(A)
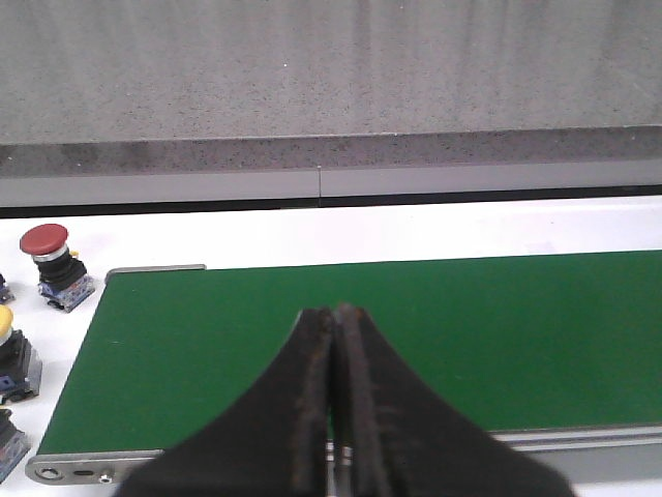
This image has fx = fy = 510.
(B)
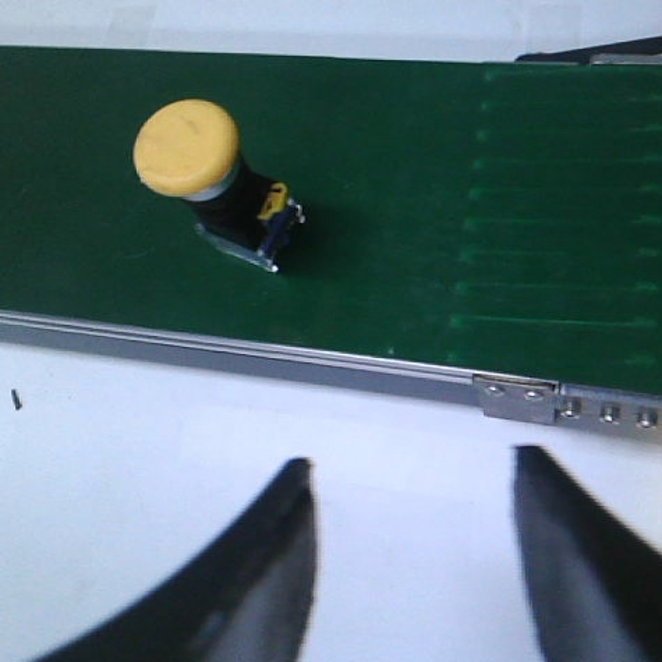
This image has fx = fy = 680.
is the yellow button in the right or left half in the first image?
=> left
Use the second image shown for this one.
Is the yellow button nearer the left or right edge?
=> left
